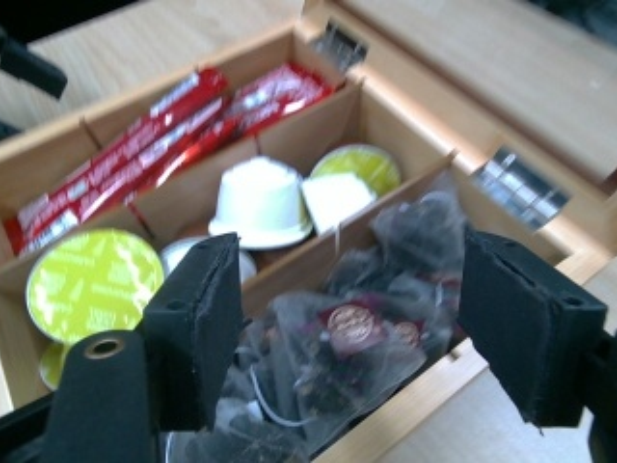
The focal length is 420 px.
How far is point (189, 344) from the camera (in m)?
0.07
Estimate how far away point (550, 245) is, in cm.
17.6
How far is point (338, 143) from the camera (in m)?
0.25
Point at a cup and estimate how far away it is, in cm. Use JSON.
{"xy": [261, 207], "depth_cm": 19.6}
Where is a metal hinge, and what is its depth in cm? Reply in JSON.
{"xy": [515, 188], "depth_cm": 18.9}
